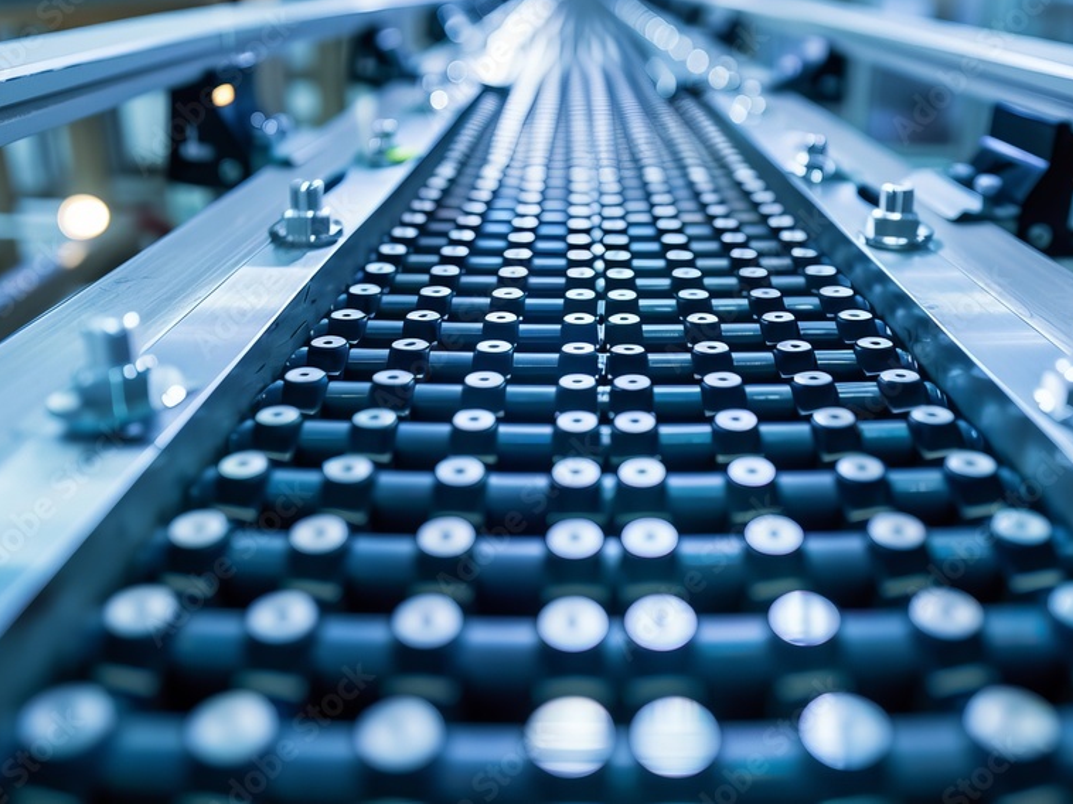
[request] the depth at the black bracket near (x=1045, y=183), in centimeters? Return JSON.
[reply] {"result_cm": 43.2}
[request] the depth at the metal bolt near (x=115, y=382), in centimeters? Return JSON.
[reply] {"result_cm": 26.0}
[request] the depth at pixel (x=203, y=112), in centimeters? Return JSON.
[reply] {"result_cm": 52.2}
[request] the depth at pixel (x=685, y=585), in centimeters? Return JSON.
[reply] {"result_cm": 25.0}
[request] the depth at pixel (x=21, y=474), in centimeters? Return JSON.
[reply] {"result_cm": 24.7}
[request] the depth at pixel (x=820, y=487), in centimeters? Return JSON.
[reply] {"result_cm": 27.1}
